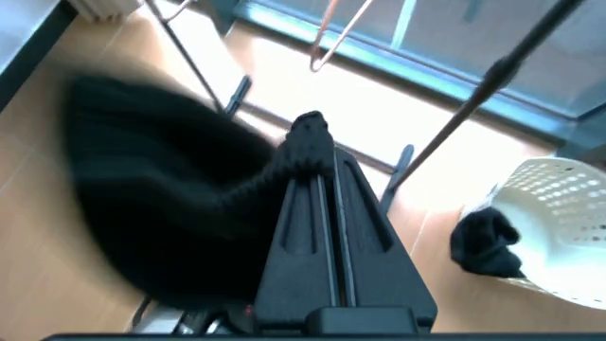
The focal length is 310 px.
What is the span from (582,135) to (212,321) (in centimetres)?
136.0

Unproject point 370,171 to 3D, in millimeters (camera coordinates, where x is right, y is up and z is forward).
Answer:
(272, -1, 1206)

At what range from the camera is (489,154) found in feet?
3.914

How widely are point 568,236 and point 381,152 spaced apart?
2.176 feet

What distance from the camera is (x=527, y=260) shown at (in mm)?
1039

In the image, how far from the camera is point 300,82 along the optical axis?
1.336m

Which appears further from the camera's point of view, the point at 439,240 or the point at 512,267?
the point at 439,240

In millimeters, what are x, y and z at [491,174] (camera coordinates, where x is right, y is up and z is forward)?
(734, -12, 1174)

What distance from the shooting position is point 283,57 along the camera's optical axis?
4.515 ft

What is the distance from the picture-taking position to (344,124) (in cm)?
126.8

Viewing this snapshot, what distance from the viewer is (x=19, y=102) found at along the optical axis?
142.3 centimetres

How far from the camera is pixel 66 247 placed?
1.202 metres

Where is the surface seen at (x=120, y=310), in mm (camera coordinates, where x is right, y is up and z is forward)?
(-666, -511, 1121)

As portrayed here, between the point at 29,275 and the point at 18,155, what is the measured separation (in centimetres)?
53.5

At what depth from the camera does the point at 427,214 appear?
45.39 inches

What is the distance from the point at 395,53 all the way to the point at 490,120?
473mm

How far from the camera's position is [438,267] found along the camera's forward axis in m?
1.102

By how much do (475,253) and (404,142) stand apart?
0.522 meters

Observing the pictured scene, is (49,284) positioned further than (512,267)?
Yes

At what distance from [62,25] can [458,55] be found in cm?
186.8

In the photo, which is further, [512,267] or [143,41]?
[143,41]
